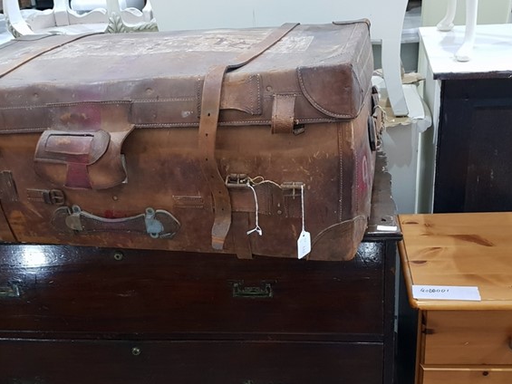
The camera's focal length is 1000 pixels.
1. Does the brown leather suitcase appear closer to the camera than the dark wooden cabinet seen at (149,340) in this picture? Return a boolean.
true
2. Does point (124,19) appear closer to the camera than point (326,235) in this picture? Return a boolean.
false
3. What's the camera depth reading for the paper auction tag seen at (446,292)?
1.96 m
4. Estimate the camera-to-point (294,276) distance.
1.93 m
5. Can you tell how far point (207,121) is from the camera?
1.73 m
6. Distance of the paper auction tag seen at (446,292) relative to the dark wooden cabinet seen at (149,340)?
0.61 m
